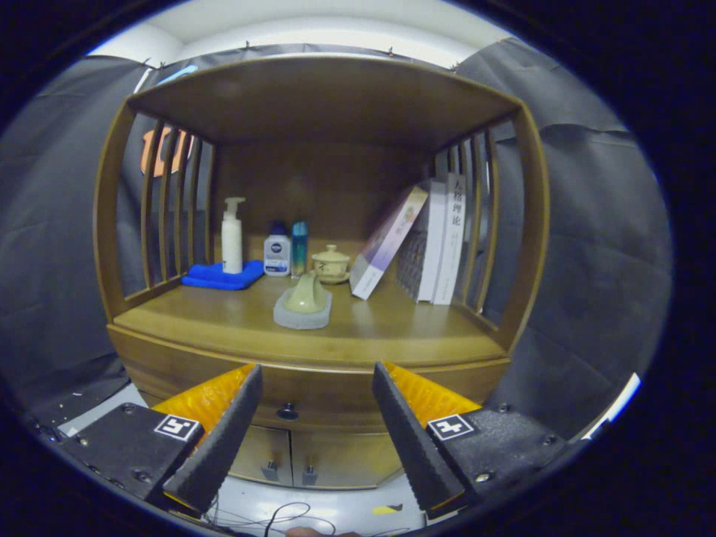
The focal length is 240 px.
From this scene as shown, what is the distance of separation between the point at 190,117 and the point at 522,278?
0.58m

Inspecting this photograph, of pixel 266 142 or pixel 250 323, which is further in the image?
pixel 266 142

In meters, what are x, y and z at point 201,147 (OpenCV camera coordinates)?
(-0.330, -0.318, 0.393)

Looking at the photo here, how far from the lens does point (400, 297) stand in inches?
18.07

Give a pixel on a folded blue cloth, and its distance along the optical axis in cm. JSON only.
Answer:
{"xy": [222, 275], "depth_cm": 41.2}

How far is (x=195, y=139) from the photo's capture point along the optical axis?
0.37 meters

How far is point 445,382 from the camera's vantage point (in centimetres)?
24.4

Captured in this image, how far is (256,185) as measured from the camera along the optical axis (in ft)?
1.67

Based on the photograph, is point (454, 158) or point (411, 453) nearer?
point (411, 453)

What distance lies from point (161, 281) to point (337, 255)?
362mm

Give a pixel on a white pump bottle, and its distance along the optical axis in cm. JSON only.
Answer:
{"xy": [232, 235], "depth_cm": 45.9}

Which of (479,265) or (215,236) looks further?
(215,236)

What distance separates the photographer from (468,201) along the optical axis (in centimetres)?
40.4

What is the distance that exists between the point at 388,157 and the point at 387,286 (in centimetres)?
34.6

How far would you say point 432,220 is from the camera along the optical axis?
0.41 meters

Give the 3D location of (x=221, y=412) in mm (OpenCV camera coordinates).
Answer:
(-57, 73, 76)

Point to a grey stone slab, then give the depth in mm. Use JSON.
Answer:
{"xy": [304, 303], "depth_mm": 296}

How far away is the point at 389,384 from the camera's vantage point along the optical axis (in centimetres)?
11.7

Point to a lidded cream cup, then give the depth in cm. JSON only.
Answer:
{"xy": [332, 264], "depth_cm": 49.4}

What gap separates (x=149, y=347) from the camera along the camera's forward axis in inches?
7.97

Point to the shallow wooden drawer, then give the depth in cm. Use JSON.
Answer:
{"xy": [320, 399], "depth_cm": 23.4}

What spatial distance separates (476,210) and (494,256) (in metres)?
0.10
